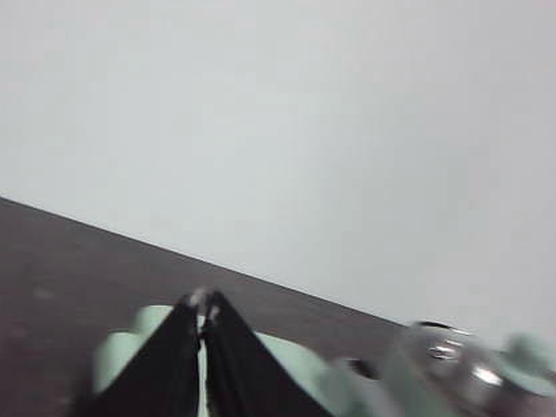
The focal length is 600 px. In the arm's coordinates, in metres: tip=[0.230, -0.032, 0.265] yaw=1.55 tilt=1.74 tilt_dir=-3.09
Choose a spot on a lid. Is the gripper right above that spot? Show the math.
Lid: pixel (503, 389)
Where the gripper would land: below the picture
Offset right in the picture ≈ 0.263 m
Offset up in the picture ≈ 0.278 m
Picture right, in the arm's axes = (cos(yaw), sin(yaw)) = (cos(1.55), sin(1.55)) = (0.021, 1.000)
Picture up, in the arm's axes = (-sin(yaw), cos(yaw)) = (-1.000, 0.021)
Move = offset right × picture right + offset up × picture up = 0.263 × (0.021, 1.000) + 0.278 × (-1.000, 0.021) = (-0.272, 0.269) m
Goal = tip + move = (0.230, -0.032) + (-0.272, 0.269) = (-0.042, 0.237) m
Length of the move = √((-0.272)² + 0.269²) = 0.383 m
Lined up (within 0.02 m)? 0.383 ≥ 0.02, so no
